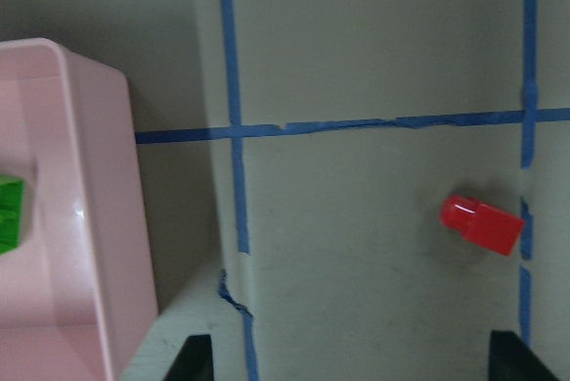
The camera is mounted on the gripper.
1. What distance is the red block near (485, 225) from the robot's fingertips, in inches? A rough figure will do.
9 inches
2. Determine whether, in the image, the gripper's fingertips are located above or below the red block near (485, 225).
below
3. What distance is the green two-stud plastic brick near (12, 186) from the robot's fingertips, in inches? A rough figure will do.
13 inches
